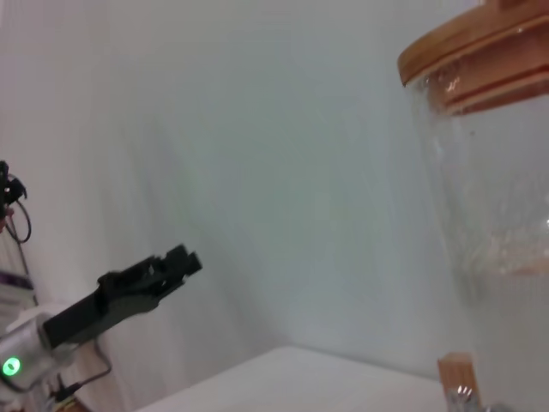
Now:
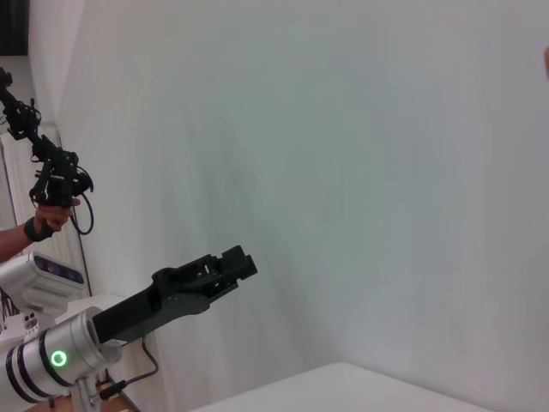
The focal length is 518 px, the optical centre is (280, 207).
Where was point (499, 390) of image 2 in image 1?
[422, 355]
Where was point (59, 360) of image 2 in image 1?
[12, 368]
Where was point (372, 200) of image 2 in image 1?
[302, 193]
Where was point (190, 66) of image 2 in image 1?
[119, 71]
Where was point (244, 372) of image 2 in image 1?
[197, 364]
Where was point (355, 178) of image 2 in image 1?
[285, 173]
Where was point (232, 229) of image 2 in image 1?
[175, 228]
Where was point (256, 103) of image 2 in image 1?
[187, 106]
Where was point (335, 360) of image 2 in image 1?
[280, 344]
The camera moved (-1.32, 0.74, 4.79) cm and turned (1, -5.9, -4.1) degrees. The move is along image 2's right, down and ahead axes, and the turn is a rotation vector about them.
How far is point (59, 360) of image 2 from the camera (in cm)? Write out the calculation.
Match in image 1: (12, 368)
Lens distortion: small
Without the rotation = (12, 368) rotated by (-1, 5.9, 4.1) degrees = (65, 353)
Parallax in y = 353 − 360 = -7 px, too small to triangulate
Depth ≈ 46.3 cm
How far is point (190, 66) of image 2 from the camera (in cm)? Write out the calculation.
Match in image 1: (119, 71)
Lens distortion: small
Without the rotation = (119, 71) rotated by (-1, 5.9, 4.1) degrees = (186, 75)
Parallax in y = 75 − 66 = 9 px, too small to triangulate
Depth ≈ 105.9 cm
